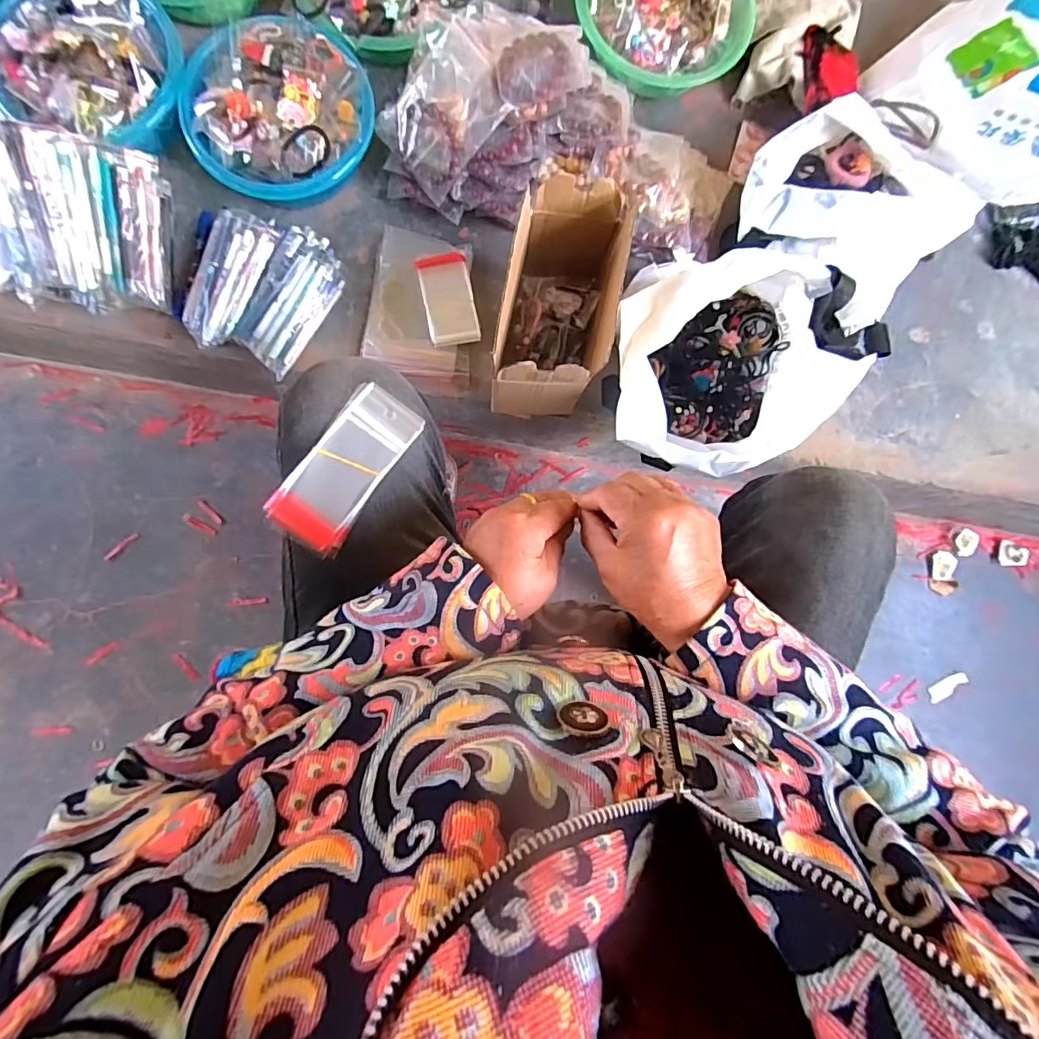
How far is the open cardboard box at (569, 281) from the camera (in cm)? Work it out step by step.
Opposite edges: (573, 175), (530, 418)
Actual span: about 28.9 cm
Span in pixels = sqrt((573 - 530)^2 + (418 - 175)^2) = 247 px
Focal length: about 520 px
Distance from the camera = focal length * actual span / span in pixels = 520 * 28.9 / 247 = 60.8 cm
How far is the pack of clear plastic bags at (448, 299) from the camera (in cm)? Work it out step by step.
Opposite edges: (438, 253), (456, 346)
Actual span: about 12.5 cm
Span in pixels = sqrt((456 - 438)^2 + (346 - 253)^2) = 95 px
Distance from the camera = focal length * actual span / span in pixels = 520 * 12.5 / 95 = 68.4 cm
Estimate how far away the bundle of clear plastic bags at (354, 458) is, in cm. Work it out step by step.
Opposite edges: (396, 398), (293, 538)
Actual span: about 13.0 cm
Span in pixels = sqrt((396 - 293)^2 + (538 - 398)^2) = 174 px
Distance from the camera = focal length * actual span / span in pixels = 520 * 13.0 / 174 = 38.9 cm
